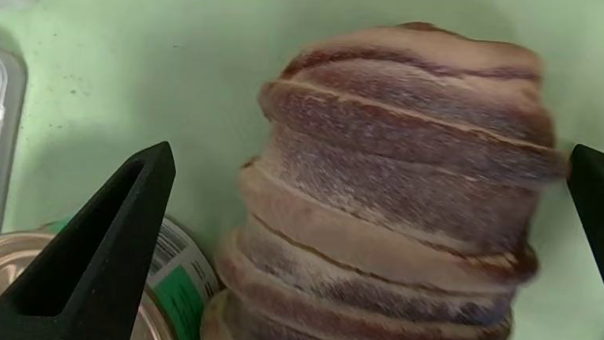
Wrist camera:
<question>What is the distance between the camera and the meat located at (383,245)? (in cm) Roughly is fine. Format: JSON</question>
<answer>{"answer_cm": 10}</answer>
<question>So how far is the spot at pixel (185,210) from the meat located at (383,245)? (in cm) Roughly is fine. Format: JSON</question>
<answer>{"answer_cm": 7}</answer>
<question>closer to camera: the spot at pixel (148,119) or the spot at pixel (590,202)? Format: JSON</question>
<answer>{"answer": "spot at pixel (590,202)"}</answer>
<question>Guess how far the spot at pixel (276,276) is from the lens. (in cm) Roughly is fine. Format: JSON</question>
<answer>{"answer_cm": 10}</answer>
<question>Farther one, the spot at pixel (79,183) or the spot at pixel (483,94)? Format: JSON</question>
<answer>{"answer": "spot at pixel (79,183)"}</answer>
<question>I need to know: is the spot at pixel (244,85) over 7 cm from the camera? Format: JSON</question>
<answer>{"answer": true}</answer>
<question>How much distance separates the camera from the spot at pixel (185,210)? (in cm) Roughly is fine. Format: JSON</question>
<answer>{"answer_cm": 15}</answer>
